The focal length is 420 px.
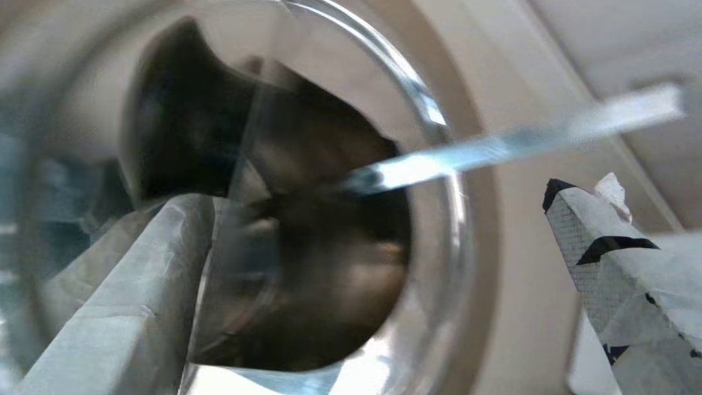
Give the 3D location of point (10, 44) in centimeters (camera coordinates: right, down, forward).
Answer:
(-11.6, -5.2, 14.5)

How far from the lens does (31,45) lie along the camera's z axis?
0.486 feet

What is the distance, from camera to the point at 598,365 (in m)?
0.325

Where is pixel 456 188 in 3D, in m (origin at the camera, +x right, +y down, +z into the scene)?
(0.071, -0.006, 0.285)

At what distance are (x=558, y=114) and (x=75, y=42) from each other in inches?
13.39

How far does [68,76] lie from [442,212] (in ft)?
0.698

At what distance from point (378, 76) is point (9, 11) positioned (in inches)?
6.52

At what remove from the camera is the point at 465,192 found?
0.286 m

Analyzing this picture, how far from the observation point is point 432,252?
10.66 inches

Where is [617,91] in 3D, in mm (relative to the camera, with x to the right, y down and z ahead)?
(220, -88, 350)

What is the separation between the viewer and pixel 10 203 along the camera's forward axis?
13.1 cm

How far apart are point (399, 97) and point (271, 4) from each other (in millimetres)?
89

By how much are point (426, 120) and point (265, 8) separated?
0.114 meters

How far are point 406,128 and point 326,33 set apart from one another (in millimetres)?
72

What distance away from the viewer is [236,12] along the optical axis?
0.645 ft

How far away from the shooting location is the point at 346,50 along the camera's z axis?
232 mm

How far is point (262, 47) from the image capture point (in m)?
0.205

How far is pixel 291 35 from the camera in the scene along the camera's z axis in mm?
214
